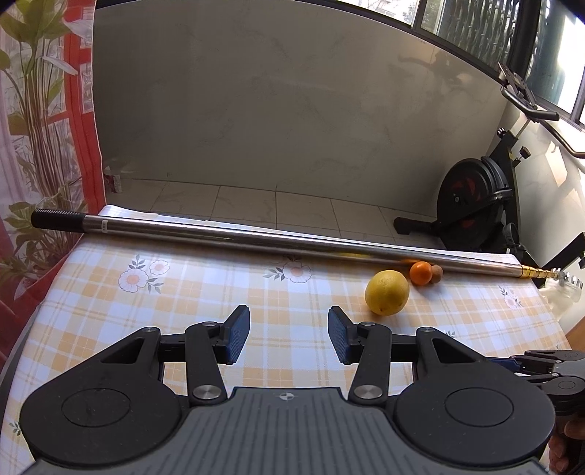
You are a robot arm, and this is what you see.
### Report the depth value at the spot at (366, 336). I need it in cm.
10.2

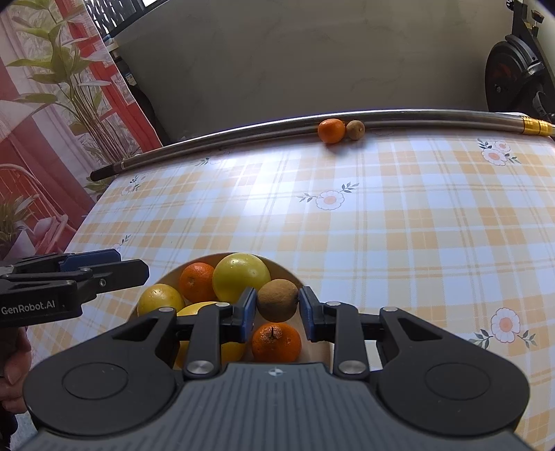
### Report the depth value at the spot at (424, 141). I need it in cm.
29.6

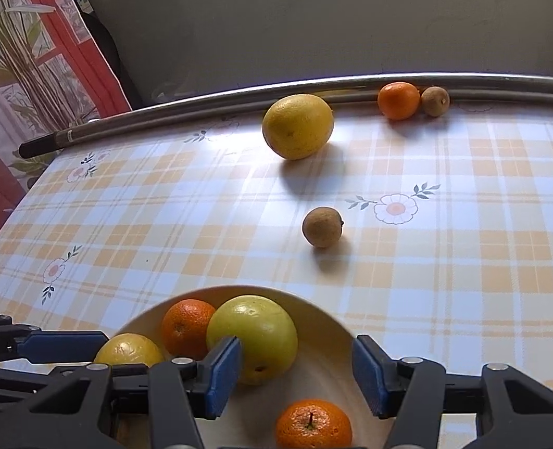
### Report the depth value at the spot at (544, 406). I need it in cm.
6.1

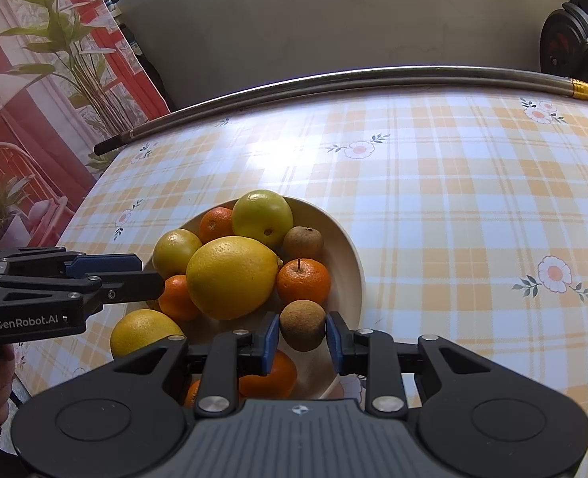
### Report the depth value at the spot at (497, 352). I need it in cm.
14.1

